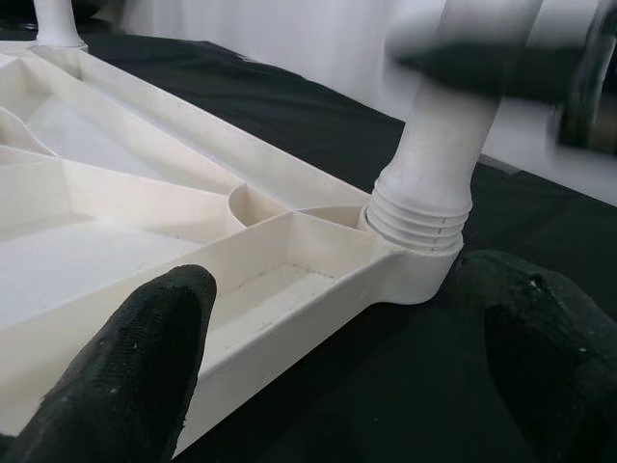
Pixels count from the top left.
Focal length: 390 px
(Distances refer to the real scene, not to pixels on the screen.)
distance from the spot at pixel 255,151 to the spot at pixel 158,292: 23.2cm
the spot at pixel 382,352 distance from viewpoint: 20.2cm
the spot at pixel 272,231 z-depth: 21.7cm
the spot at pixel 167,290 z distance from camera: 7.7cm
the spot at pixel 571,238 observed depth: 36.8cm
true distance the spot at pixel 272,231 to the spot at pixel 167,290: 14.1cm
